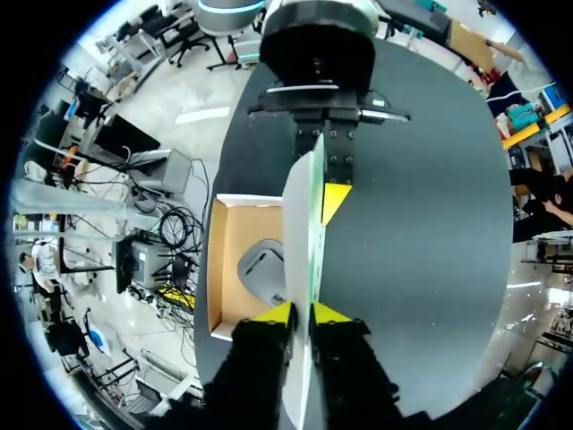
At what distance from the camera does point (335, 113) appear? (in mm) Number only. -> 121
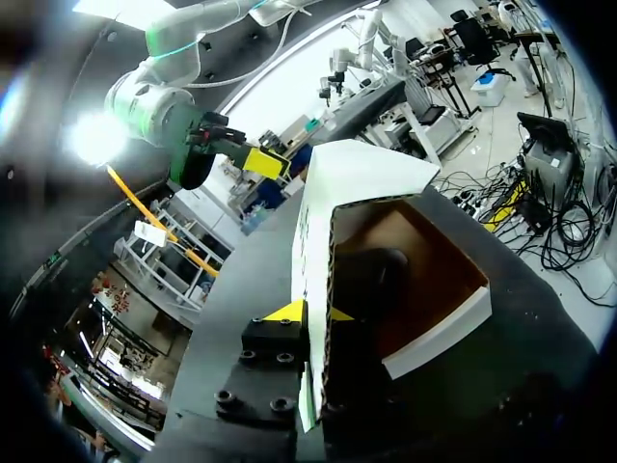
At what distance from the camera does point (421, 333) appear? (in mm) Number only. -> 111
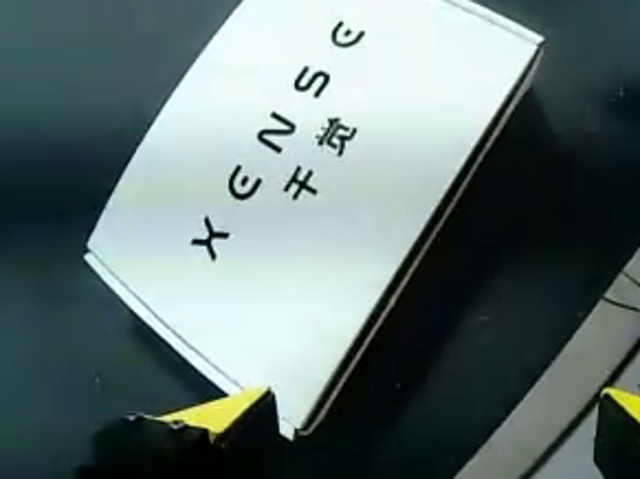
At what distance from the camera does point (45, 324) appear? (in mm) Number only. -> 275
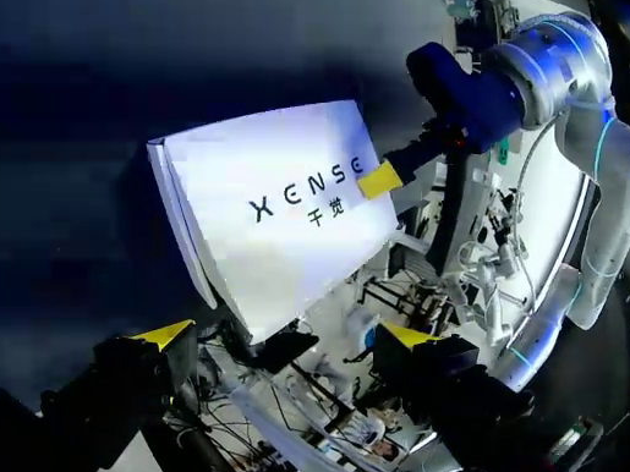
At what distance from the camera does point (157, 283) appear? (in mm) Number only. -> 193
